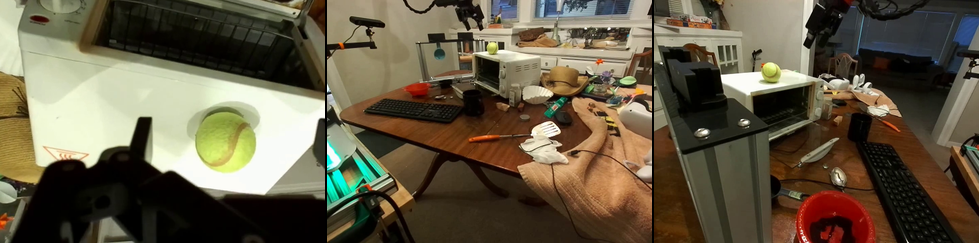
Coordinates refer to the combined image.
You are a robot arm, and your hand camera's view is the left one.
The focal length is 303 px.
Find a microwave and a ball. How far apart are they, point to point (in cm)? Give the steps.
Microwave: at (86, 99), depth ≈ 31.9 cm
Ball: at (225, 143), depth ≈ 29.6 cm
Gap across the image ≈ 14.9 cm
Depth gap = 31.9 - 29.6 = 2.3 cm
Distance = √(gap across the image² + depth gap²) = √(14.9² + 2.3²) = 15.1 cm
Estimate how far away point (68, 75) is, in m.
0.30
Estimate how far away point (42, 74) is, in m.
0.30
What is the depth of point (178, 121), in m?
0.35
